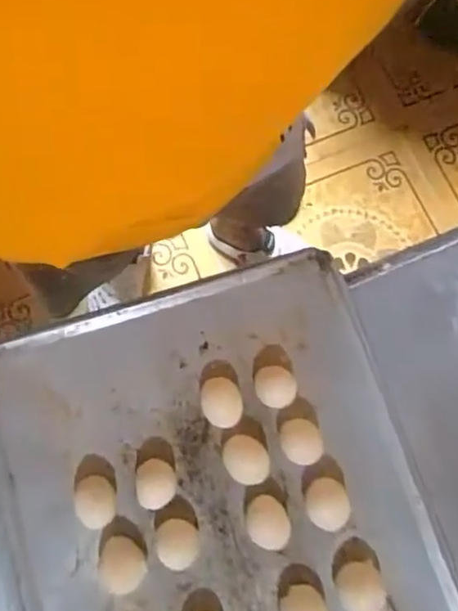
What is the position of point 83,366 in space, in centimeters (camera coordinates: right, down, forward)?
(-13.1, 5.3, 51.5)

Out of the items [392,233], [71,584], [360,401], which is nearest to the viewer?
[71,584]

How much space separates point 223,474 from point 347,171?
116.8 centimetres

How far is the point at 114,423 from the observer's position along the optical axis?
518mm

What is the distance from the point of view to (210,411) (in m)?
0.514

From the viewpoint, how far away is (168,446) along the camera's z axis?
0.519 meters

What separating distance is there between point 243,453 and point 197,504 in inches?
2.29

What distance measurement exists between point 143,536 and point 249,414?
0.131 m

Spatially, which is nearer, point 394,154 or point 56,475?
point 56,475

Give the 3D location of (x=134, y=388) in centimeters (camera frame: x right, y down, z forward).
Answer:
(-8.5, 7.1, 52.4)

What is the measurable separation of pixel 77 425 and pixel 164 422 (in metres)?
0.076

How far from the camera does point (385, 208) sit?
59.89 inches

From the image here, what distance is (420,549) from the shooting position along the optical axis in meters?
0.540

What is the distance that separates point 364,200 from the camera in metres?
1.520

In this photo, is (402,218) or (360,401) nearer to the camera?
(360,401)

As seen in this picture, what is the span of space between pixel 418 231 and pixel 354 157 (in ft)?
0.826

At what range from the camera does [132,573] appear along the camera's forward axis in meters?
0.493

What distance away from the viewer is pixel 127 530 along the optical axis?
0.505 metres

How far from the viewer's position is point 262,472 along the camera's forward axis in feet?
1.685

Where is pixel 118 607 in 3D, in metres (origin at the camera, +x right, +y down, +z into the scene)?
(-0.093, 0.239, 0.510)

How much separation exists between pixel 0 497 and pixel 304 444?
25.5 centimetres

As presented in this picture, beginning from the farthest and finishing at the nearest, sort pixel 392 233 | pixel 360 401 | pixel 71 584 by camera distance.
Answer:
pixel 392 233
pixel 360 401
pixel 71 584

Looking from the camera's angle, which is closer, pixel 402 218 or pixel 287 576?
pixel 287 576
